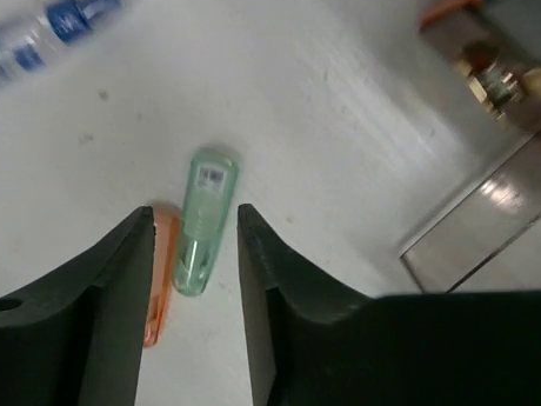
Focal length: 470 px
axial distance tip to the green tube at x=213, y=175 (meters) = 0.075
